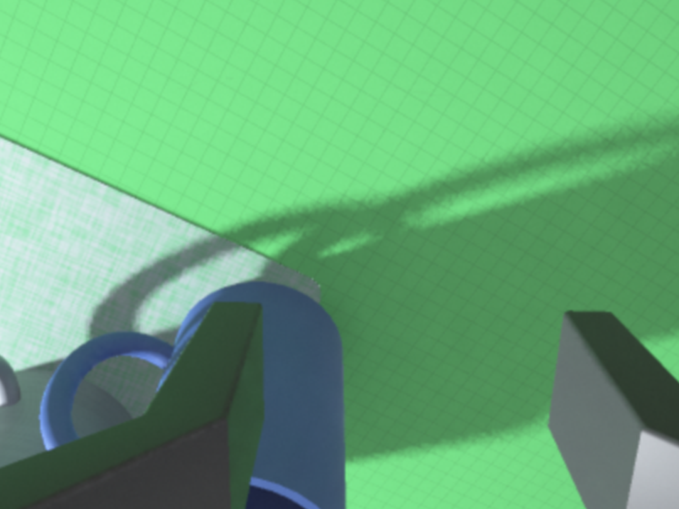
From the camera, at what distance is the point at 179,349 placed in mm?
276

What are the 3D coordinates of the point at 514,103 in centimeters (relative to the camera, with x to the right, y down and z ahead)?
(7.0, -6.1, 26.7)

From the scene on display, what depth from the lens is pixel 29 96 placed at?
0.265 meters

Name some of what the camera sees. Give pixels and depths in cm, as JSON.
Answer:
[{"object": "mug", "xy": [290, 462], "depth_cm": 21.3}]

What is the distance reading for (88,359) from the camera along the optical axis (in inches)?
10.14

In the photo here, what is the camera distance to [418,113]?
269mm

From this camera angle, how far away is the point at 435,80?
0.863 feet

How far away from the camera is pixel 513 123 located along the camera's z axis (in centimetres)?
27.1

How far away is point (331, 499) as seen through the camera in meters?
0.217

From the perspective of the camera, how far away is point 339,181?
11.10 inches

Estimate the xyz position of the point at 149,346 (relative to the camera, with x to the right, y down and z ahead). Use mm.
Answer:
(-78, 38, 281)

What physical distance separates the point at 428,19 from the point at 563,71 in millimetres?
58
